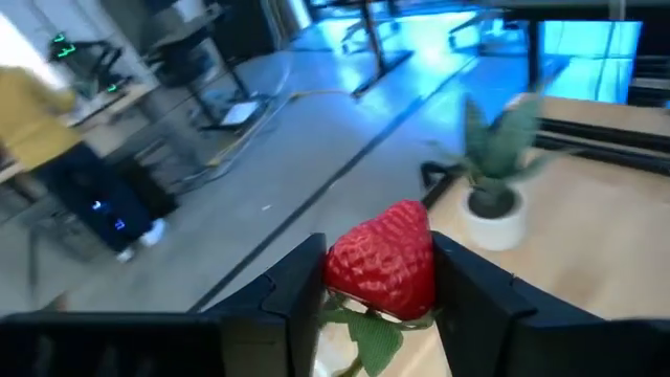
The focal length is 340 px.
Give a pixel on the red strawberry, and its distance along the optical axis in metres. 385,263, 0.09 meters
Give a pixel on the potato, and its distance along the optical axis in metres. potato not found
